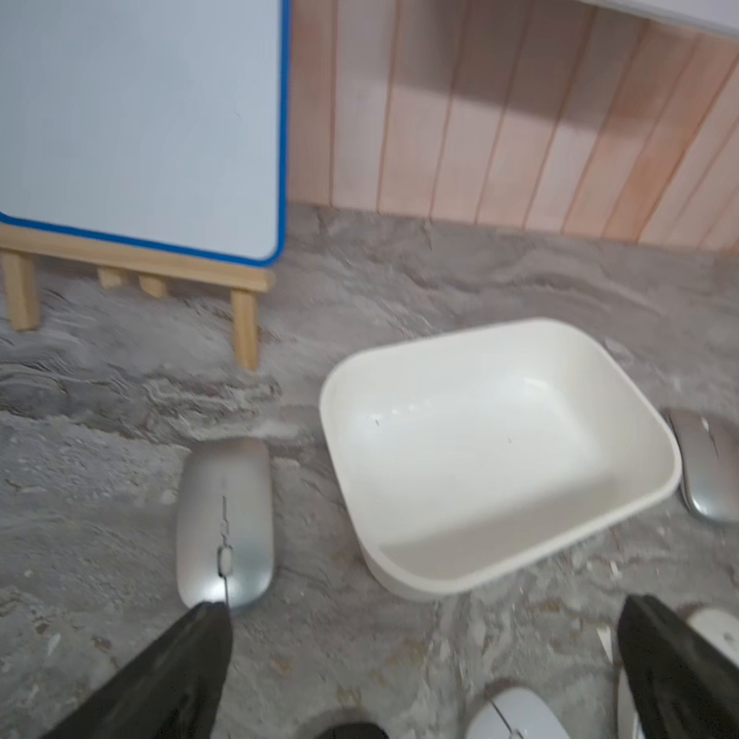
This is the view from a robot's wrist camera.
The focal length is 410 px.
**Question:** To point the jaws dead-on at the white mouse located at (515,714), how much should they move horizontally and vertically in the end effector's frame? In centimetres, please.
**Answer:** right 5.3 and down 18.3

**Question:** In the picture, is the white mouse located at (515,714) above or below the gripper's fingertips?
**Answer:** below

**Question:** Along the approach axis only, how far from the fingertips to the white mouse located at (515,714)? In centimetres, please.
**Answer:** 7.0

